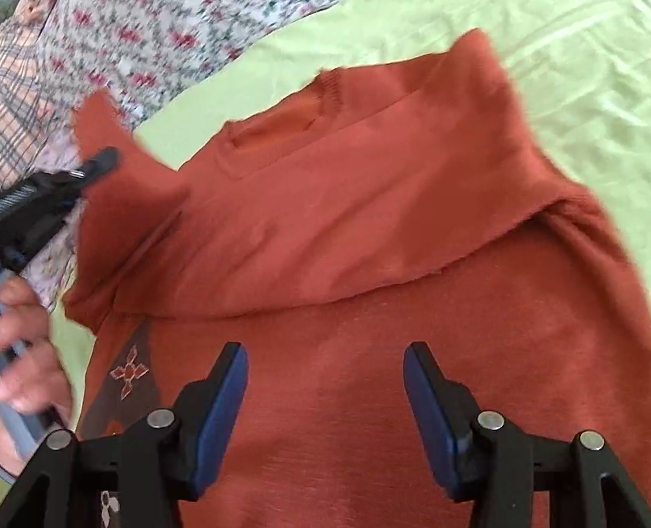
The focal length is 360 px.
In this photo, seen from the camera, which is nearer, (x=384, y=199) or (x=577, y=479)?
(x=577, y=479)

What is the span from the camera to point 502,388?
130 mm

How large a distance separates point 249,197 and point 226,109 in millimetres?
206

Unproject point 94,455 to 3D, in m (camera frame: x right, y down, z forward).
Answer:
(-0.054, 0.045, 0.064)

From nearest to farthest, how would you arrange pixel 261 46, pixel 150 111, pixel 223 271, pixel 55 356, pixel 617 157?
pixel 617 157
pixel 55 356
pixel 223 271
pixel 261 46
pixel 150 111

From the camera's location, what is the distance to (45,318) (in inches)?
6.90

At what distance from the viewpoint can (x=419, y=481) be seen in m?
0.132

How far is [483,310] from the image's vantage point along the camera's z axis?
6.15 inches

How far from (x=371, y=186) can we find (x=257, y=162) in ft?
0.492

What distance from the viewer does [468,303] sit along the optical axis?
6.43 inches

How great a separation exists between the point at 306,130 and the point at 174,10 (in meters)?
0.329

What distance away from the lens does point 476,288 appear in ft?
0.540

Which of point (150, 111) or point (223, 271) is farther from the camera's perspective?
point (150, 111)

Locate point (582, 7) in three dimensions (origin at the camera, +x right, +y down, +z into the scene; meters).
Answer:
(0.227, -0.226, 0.200)

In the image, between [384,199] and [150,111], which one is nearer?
[384,199]

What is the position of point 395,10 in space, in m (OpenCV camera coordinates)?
(0.081, -0.292, 0.342)

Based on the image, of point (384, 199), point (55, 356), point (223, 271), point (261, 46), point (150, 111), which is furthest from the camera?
point (150, 111)

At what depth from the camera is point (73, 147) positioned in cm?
61.0

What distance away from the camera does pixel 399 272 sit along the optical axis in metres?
0.203

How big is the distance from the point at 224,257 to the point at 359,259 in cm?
13.0

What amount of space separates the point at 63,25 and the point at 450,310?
0.770m

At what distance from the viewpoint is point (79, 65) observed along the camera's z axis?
1.665ft

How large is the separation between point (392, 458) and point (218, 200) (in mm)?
292
